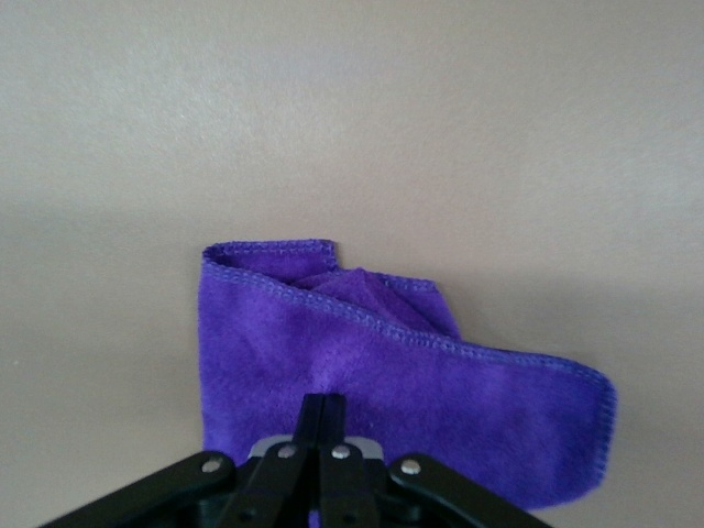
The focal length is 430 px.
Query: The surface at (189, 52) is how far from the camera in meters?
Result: 0.183 meters
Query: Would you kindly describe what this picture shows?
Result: A black gripper is positioned at a partly folded purple cloth with stitched edges, which lies on a plain beige surface.
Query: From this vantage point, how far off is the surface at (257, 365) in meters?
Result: 0.174 meters
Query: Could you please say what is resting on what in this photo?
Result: The purple cloth is lying on a beige surface.
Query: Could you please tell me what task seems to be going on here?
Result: Folding or handling a cloth
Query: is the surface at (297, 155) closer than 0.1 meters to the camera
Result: no
